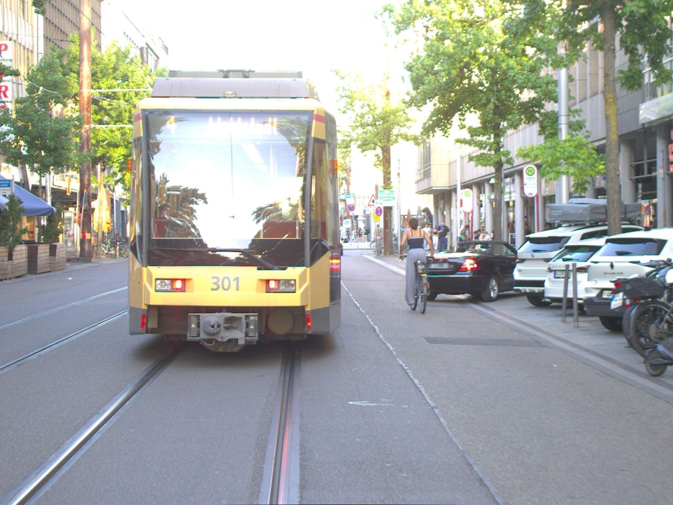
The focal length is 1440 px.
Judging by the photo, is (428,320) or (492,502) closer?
(492,502)

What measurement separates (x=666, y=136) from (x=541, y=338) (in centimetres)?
1991

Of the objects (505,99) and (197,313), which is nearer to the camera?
(197,313)

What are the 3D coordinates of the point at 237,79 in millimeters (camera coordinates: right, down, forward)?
(-1149, -1980, 16635)

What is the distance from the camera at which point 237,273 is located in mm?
15437

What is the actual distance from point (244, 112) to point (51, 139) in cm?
4039

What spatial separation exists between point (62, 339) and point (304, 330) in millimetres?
5126

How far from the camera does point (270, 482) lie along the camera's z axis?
350 inches

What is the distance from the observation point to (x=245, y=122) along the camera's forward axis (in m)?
16.1

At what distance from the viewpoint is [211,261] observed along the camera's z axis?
15.5 meters

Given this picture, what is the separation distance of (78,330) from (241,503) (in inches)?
574

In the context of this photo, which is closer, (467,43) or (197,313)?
(197,313)

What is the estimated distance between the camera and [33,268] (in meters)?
45.0

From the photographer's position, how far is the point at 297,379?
48.3ft

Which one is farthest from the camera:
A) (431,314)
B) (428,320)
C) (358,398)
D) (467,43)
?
(467,43)

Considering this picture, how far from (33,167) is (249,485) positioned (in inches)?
2016

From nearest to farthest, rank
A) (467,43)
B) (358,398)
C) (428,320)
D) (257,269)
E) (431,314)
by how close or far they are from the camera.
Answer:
(358,398)
(257,269)
(428,320)
(431,314)
(467,43)

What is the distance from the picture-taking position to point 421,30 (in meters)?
39.3

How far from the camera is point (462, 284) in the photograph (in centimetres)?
3128

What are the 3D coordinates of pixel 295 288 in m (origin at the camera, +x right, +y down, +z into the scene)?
(-0.44, 0.38, 15.51)

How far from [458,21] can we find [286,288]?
23650 millimetres

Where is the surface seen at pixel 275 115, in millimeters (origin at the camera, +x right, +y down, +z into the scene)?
(-679, -1519, 16064)

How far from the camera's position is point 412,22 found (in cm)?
3845
